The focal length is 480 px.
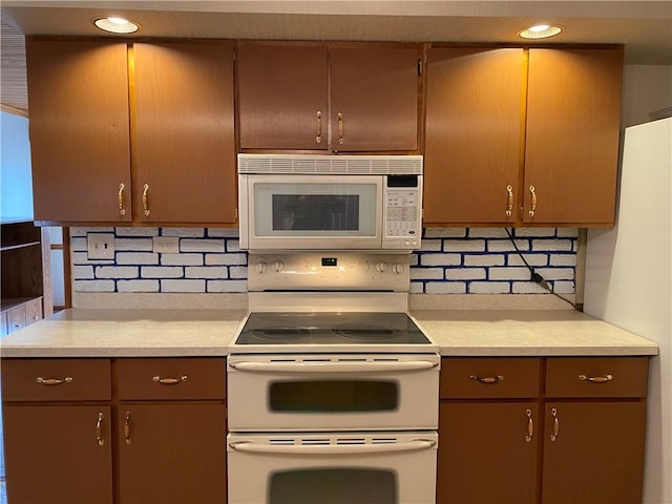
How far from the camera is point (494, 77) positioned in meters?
2.01

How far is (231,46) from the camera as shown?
1978mm

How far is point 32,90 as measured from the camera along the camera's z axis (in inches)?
76.9

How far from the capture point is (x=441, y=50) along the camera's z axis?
2.00m

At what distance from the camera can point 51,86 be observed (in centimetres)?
196

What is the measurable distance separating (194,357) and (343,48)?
1.36 meters

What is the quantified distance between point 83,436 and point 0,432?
1.67 metres

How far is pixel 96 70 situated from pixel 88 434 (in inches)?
55.9

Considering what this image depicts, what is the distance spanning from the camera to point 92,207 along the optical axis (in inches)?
79.4

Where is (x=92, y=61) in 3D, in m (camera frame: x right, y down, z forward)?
(-0.98, -0.77, 1.95)

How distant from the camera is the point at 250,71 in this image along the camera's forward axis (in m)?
1.99

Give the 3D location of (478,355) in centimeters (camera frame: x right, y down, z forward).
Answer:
(53, 39, 180)

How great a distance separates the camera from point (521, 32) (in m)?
1.89

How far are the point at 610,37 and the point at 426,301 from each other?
1.37 meters

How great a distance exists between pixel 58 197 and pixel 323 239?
3.67 ft

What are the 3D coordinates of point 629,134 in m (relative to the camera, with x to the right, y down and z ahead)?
(1.23, -0.49, 2.02)

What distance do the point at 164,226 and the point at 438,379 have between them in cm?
128

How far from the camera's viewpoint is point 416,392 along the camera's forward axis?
179 centimetres
